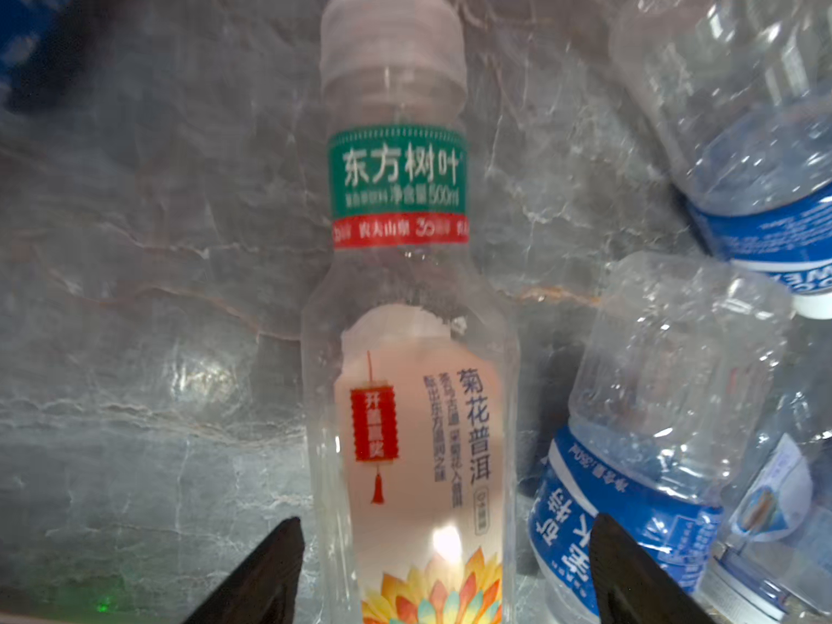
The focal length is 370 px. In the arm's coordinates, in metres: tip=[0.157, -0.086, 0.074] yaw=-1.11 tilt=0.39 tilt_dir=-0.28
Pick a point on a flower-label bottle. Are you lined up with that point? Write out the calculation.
Flower-label bottle: pixel (414, 456)
Going straight down, the gripper lands at: (446, 534)
Offset right in the picture: about -0.008 m
Offset up in the picture: about 0.022 m
Picture right, in the arm's axes = (cos(yaw), sin(yaw)) = (cos(-1.11), sin(-1.11)) = (0.445, -0.896)
Picture up, in the arm's axes = (-sin(yaw), cos(yaw)) = (0.896, 0.445)
Move = offset right * picture right + offset up * picture up = -0.008 * (0.445, -0.896) + 0.022 * (0.896, 0.445) = (0.016, 0.017) m
New position = tip + move = (0.157, -0.086) + (0.016, 0.017) = (0.173, -0.069) m
Distance to move = sqrt(0.016^2 + 0.017^2) = 0.023 m
Lined up (within 0.02 m)? 0.023 >= 0.02, so no
